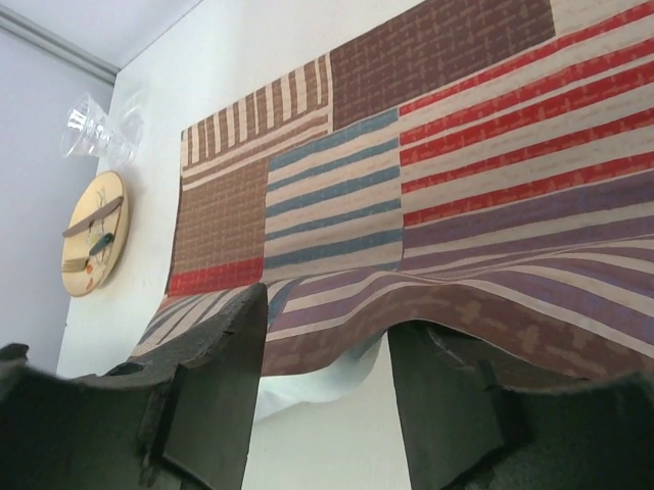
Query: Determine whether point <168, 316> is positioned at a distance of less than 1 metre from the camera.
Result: Yes.
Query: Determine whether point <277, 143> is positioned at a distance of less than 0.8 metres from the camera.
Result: Yes.
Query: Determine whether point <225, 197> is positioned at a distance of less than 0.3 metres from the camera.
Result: No.
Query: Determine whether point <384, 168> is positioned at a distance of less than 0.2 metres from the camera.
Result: No.
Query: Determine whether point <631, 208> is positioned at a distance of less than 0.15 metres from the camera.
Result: No.
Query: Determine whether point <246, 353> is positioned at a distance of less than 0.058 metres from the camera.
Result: No.
